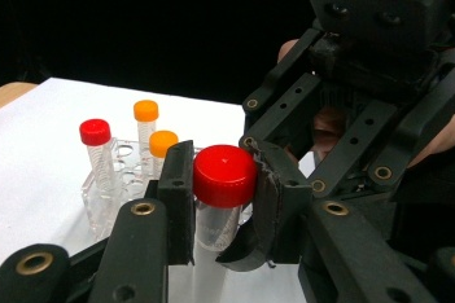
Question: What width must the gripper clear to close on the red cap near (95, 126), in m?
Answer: 0.020 m

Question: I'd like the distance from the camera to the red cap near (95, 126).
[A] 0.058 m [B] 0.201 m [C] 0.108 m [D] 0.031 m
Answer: [B] 0.201 m

